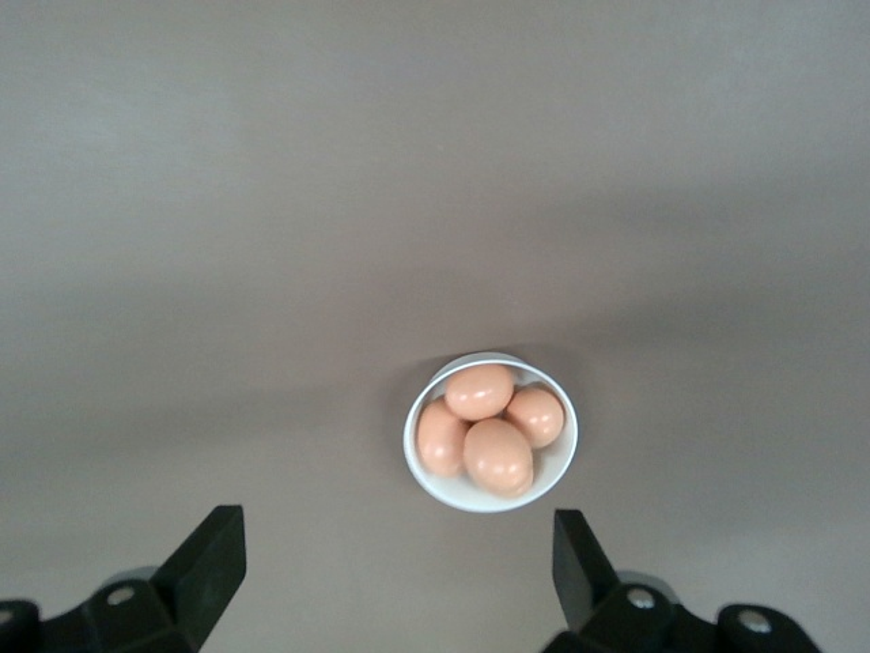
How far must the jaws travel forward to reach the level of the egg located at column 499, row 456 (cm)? 16.0 cm
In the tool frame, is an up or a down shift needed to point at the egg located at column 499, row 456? down
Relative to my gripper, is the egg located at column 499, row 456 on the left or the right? right
